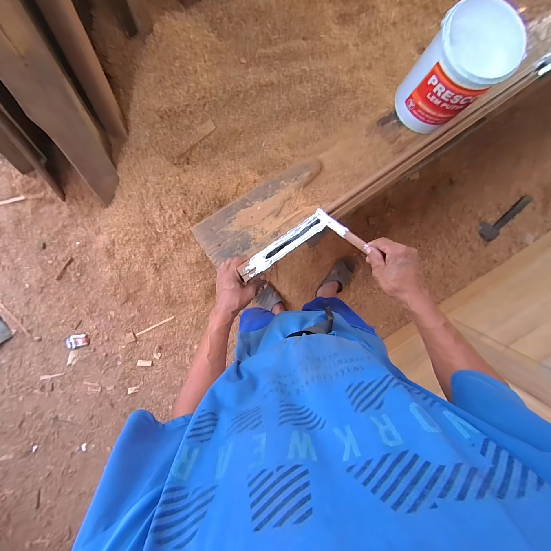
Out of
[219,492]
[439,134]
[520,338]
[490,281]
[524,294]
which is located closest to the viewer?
[219,492]

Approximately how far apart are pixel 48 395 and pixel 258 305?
1.198m

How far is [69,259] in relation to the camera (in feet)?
4.103

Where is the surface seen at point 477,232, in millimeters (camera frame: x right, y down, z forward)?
(1087, -229, 1327)

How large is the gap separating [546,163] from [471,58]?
1.200 meters

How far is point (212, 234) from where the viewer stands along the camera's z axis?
625 millimetres

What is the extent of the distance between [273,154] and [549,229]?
154.9 cm

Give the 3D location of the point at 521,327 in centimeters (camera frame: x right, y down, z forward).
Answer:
(101.4, 21.3, 101.8)

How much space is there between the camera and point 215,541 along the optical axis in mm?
174

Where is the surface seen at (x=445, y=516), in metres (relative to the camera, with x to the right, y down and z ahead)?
(0.108, 0.153, 0.156)

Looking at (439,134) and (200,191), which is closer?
(439,134)

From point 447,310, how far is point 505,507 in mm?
1310

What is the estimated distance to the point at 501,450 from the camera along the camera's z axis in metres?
0.190

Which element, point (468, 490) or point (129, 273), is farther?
point (129, 273)

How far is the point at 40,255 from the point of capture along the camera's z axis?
1234 millimetres

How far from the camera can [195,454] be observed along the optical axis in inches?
9.78

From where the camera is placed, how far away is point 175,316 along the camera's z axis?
1310 mm

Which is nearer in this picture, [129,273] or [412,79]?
[412,79]

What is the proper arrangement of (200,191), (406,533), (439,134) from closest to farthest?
(406,533) < (439,134) < (200,191)

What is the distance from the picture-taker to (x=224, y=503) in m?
0.197

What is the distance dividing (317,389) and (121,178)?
1.071 meters

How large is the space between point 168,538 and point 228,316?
13.91 inches

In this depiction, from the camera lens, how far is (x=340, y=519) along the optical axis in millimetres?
168
